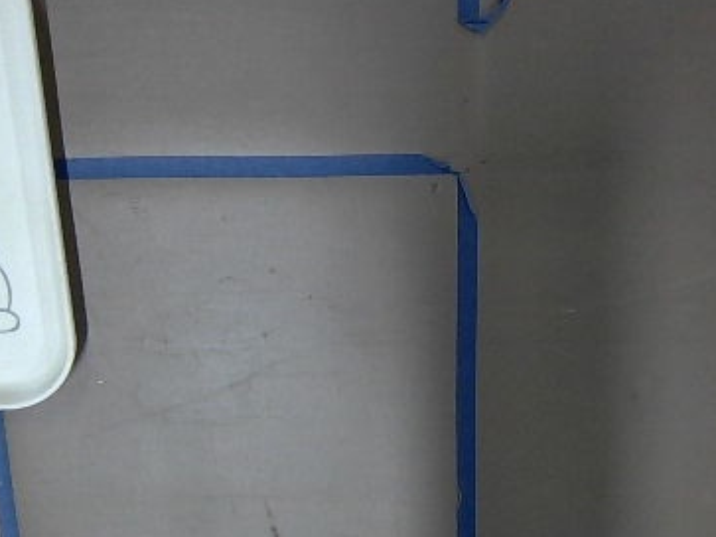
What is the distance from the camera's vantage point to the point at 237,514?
1.581 ft

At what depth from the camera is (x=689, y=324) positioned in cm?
45.4

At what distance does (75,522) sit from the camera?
48.5 cm

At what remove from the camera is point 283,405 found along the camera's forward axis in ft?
1.538

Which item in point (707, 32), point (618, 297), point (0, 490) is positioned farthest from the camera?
point (0, 490)

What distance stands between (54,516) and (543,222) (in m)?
0.295

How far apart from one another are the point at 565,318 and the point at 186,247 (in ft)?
0.625

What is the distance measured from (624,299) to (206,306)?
20.9cm

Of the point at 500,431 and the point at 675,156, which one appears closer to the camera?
the point at 675,156

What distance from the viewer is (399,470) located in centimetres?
47.4

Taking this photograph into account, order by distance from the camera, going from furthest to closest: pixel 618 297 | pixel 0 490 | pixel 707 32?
pixel 0 490 > pixel 618 297 > pixel 707 32

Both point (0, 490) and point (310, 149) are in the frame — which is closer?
point (310, 149)

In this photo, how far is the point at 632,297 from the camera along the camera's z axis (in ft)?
1.483

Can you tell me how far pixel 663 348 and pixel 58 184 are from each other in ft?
1.010

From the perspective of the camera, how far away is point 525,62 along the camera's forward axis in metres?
0.430

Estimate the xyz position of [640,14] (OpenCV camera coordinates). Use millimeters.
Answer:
(131, -118, 424)

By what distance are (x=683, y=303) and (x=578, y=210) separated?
73 millimetres

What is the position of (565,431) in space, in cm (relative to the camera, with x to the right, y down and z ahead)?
(10.8, 8.5, 46.8)

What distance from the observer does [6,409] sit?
46.3cm

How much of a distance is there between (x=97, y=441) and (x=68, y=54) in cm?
19.0

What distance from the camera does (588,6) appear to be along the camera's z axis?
1.392 ft

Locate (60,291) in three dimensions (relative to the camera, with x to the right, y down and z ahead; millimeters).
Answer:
(-143, 11, 454)

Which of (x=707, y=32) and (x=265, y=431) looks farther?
(x=265, y=431)
